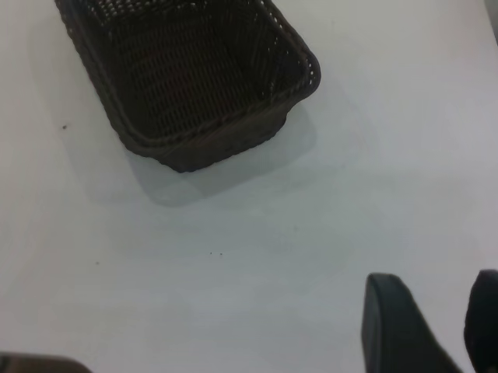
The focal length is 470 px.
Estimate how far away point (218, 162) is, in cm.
51.2
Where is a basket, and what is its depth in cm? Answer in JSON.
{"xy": [199, 79], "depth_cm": 54.2}
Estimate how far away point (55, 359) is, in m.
0.412
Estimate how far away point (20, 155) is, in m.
0.517
